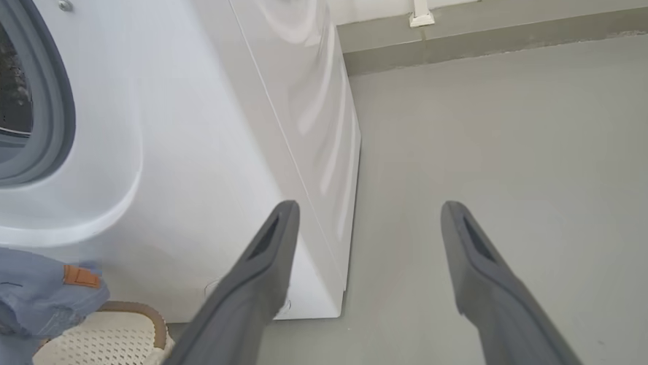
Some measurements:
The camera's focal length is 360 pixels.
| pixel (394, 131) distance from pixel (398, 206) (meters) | 0.218 |
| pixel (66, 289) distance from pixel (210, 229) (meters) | 0.127 |
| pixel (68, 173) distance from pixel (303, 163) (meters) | 0.229 |
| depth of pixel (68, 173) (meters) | 0.372 |
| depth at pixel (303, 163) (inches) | 15.0 |
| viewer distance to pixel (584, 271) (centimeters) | 44.1 |
